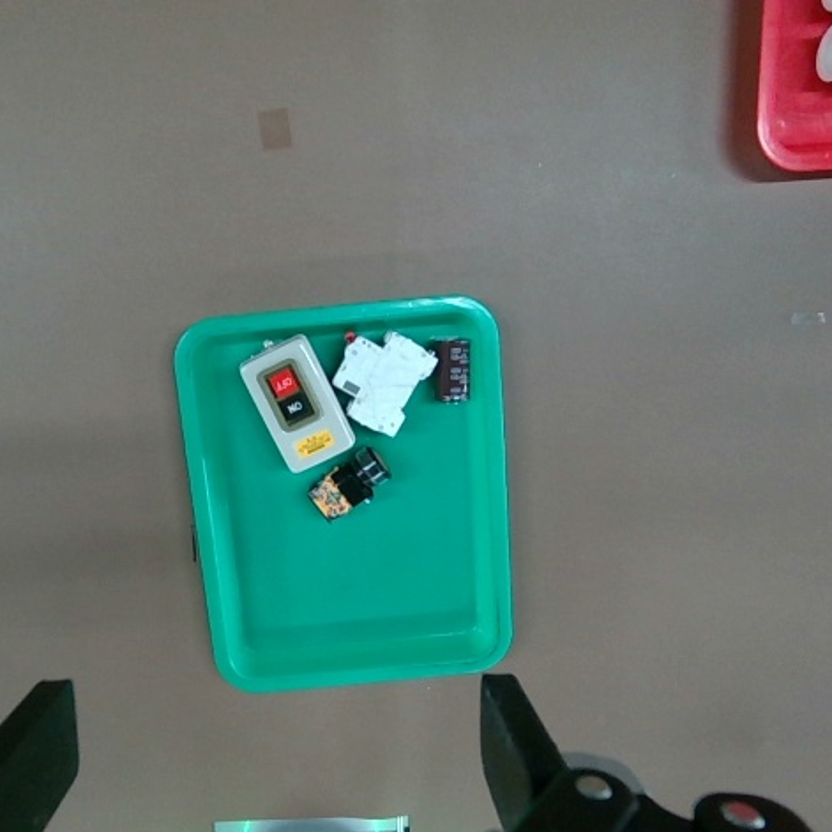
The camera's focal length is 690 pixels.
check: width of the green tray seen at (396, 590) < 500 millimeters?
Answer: yes
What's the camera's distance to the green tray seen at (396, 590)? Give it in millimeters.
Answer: approx. 620 millimeters
